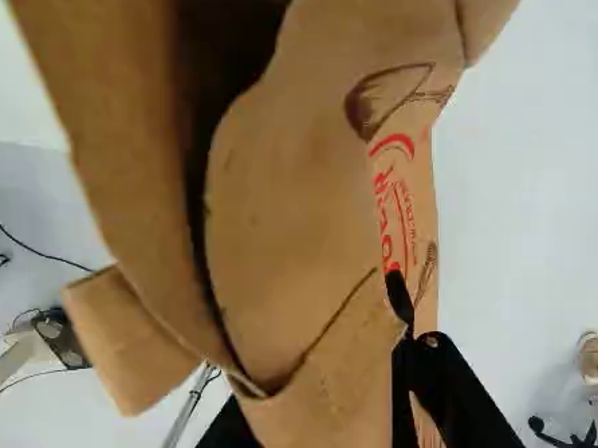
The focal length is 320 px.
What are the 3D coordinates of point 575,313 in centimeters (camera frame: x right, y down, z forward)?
(128.5, 42.7, 130.5)

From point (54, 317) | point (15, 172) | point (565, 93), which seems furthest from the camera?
point (54, 317)

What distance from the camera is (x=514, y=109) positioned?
1010mm

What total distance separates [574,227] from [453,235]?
0.502 metres

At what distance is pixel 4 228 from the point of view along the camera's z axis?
5.387ft

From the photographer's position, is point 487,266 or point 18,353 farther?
point 18,353

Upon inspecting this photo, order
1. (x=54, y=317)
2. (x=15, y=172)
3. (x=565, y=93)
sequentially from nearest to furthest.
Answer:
(x=565, y=93) → (x=15, y=172) → (x=54, y=317)

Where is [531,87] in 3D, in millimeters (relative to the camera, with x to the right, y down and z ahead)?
(809, -479, 969)

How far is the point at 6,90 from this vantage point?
134.7 centimetres

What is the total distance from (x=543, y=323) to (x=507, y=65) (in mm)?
1196

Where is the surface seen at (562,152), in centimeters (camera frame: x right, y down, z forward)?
(98.6, -26.9, 103.2)

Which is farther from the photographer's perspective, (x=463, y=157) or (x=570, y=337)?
(x=570, y=337)

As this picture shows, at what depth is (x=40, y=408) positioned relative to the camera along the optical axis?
216.1 centimetres

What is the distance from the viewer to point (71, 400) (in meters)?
2.076

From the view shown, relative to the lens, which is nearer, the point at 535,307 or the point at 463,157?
the point at 463,157

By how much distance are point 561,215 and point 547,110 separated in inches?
17.30

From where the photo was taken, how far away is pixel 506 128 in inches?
41.05

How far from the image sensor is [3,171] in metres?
1.509

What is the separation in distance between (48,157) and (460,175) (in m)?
1.615

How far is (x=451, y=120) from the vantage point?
106.9 centimetres

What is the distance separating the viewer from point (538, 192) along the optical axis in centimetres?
111.3

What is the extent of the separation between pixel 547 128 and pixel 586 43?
295 millimetres

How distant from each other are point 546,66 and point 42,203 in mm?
2040
